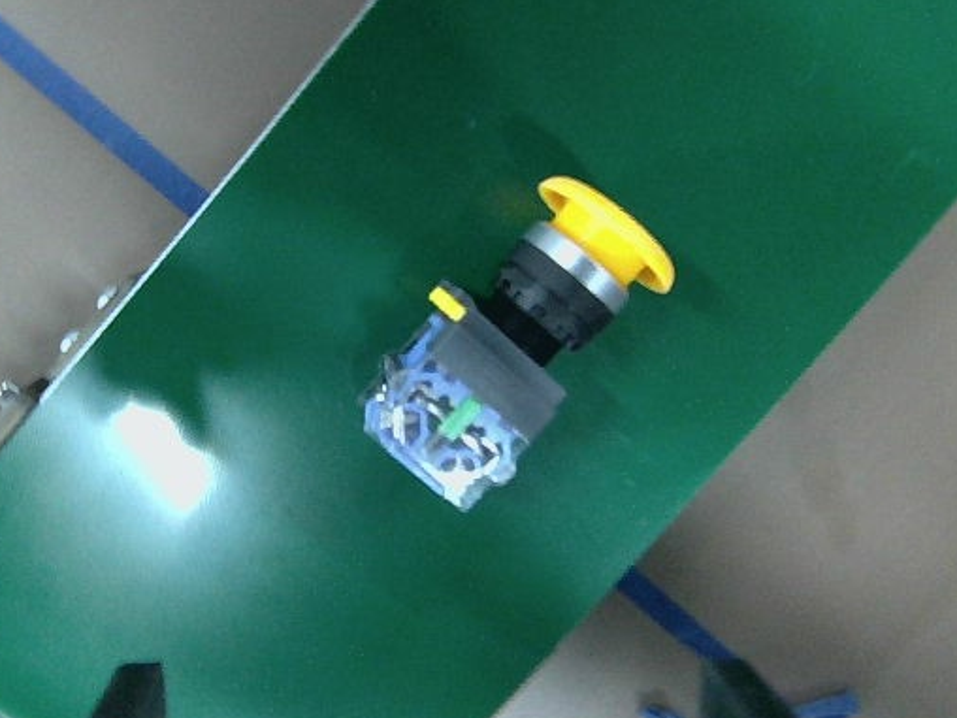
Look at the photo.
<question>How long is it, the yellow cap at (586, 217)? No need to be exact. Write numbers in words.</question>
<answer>forty millimetres</answer>
